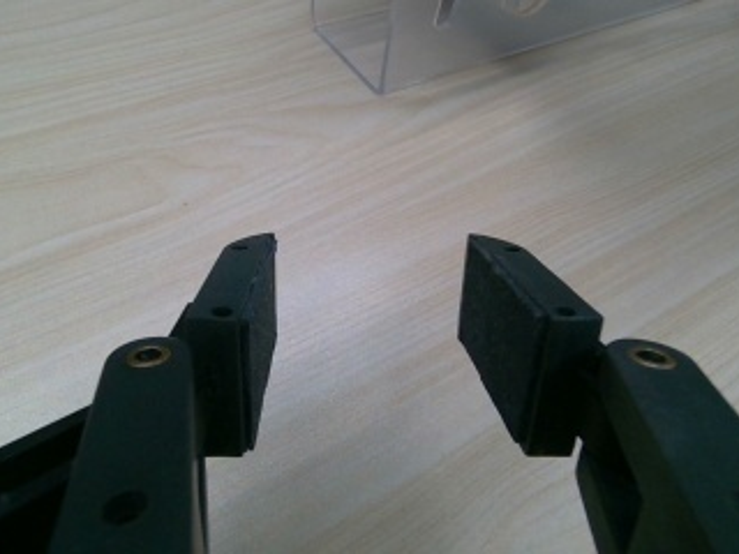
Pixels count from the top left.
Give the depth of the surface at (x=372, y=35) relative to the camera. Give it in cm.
25.5

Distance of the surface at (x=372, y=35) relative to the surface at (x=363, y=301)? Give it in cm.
16.0

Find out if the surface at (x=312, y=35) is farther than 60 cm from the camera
no

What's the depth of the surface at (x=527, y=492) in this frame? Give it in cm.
13.5

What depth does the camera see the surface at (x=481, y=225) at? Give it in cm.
19.0

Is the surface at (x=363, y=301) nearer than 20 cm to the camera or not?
yes

